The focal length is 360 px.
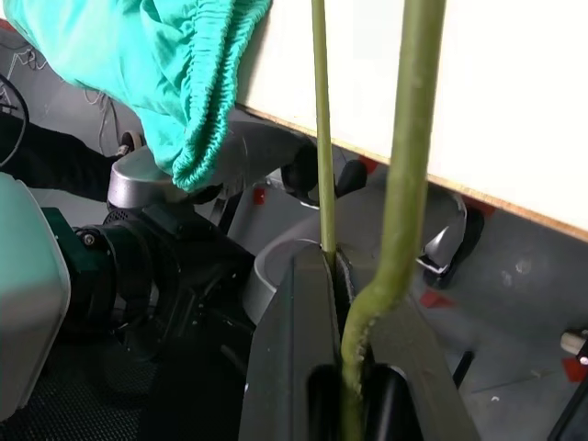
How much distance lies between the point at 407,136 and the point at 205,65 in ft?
0.507

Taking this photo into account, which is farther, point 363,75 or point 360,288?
point 363,75

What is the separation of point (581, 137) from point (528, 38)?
1.50 inches

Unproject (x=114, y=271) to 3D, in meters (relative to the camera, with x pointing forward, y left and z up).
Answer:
(0.246, 0.119, -0.035)

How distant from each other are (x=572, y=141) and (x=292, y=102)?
0.110 m

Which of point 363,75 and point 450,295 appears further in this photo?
point 450,295

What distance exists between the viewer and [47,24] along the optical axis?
0.888ft

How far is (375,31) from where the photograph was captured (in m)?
0.148

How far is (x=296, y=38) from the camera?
0.554 feet

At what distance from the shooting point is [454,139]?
0.134 metres

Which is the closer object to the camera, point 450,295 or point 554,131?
point 554,131

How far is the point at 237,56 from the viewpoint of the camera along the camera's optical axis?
0.565ft

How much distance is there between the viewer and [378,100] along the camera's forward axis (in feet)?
0.488

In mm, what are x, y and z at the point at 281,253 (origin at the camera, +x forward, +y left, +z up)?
(306, 6, -28)

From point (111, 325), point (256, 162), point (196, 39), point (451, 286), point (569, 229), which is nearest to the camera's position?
point (569, 229)

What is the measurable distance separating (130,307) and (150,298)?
0.016 m

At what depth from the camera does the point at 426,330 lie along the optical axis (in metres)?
0.065

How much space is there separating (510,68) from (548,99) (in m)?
0.017

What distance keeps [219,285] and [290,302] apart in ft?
0.780

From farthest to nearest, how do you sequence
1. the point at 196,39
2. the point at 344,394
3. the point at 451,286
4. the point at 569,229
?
the point at 451,286 → the point at 196,39 → the point at 569,229 → the point at 344,394

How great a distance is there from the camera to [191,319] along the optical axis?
0.280 m

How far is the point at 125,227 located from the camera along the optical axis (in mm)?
283

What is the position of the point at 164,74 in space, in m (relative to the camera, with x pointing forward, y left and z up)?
(0.191, 0.066, 0.077)
